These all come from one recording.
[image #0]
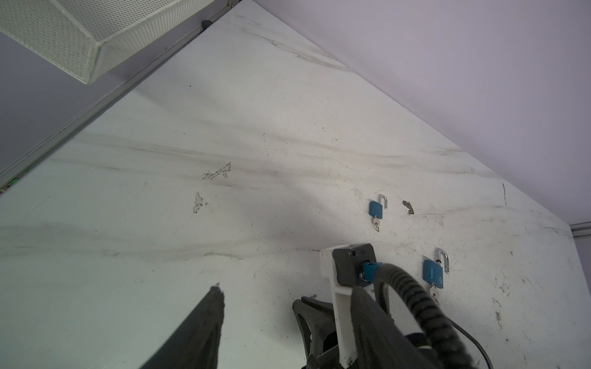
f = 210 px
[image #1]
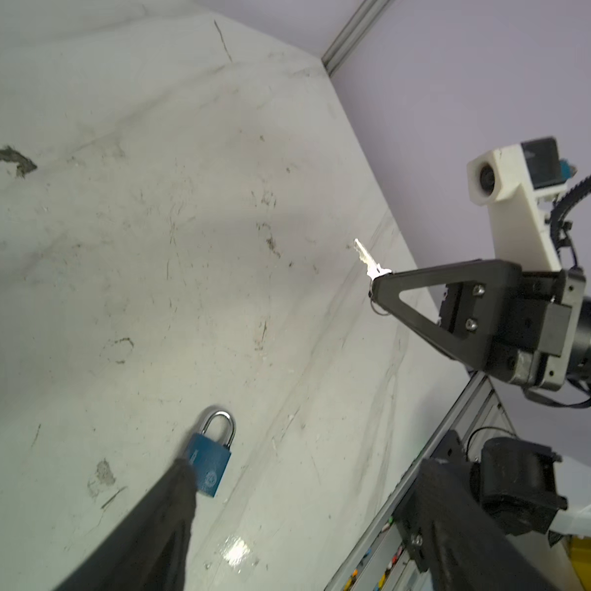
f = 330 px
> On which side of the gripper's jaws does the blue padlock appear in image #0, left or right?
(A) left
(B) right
B
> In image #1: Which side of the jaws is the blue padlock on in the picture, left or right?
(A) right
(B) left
B
